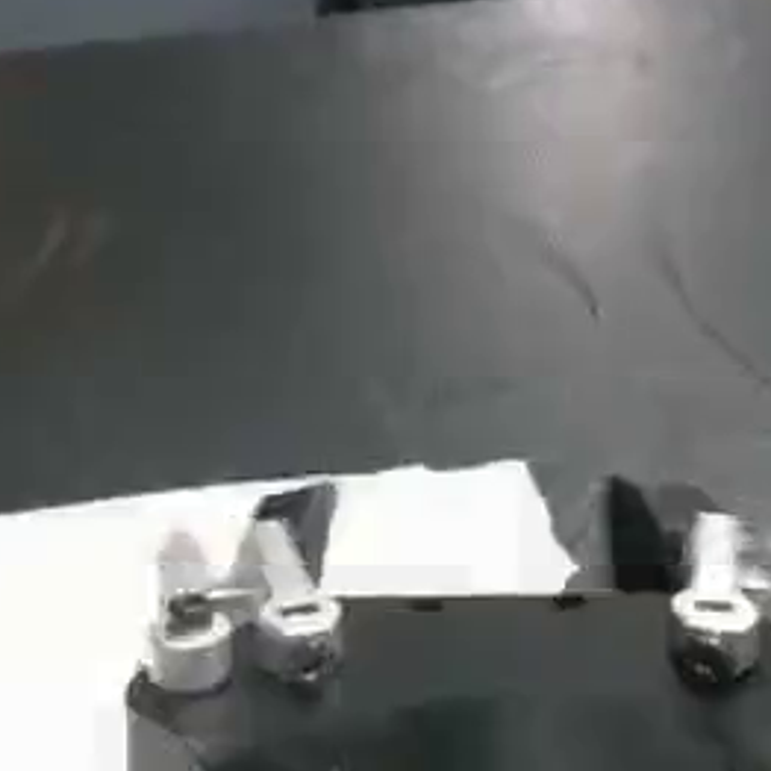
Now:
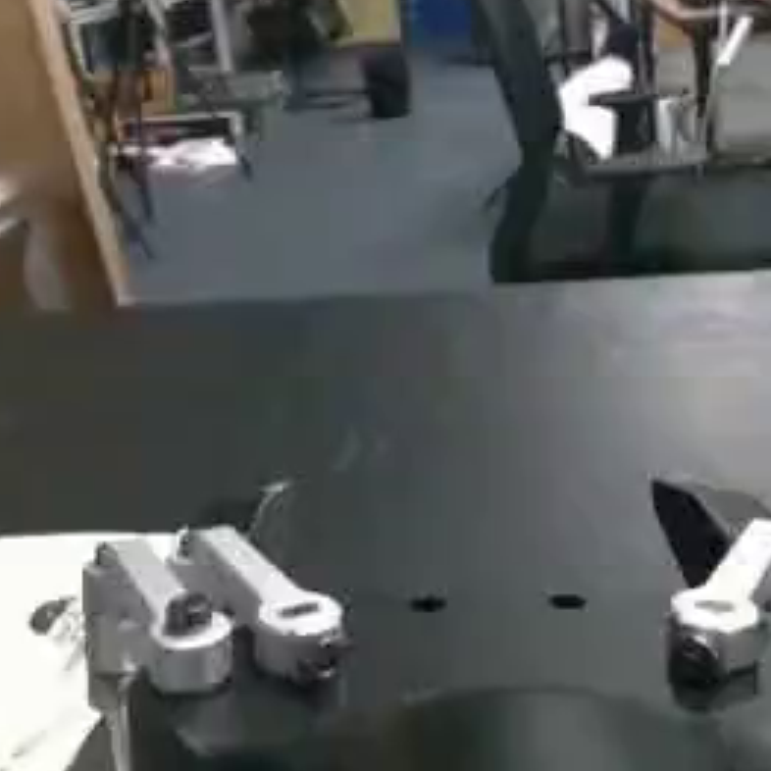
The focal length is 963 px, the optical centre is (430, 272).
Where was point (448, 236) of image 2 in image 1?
[279, 5]
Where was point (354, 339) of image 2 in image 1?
[84, 98]
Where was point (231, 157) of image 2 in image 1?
out of view
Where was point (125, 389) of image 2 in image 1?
out of view
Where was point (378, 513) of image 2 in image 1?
[75, 326]
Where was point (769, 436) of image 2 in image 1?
[606, 186]
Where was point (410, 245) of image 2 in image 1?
[243, 17]
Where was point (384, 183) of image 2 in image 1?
out of view
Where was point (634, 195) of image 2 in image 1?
out of view
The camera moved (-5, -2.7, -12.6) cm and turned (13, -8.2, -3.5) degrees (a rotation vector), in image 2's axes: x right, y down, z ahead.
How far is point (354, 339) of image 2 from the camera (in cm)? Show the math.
Match in image 1: (84, 98)
Lens distortion: small
Corrected for the turn = (84, 98) rotated by (-13, 8.2, 3.5) degrees = (242, 306)
Disparity in x = 242 - 354 = -112 px
Pixels from centre = 242 - 430 = -188 px
Depth = (focal length * move right - pixels from centre * move ahead) / disparity = (963 * (-5) - (-188) * (-12.6)) / (-112) = (-4815 - 2368.8) / (-112) = -7183.8 / (-112) = 64.1 cm
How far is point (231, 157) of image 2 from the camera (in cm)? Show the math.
Match in image 1: out of view, so can't triangulate
Estimated depth ~ 468.8 cm
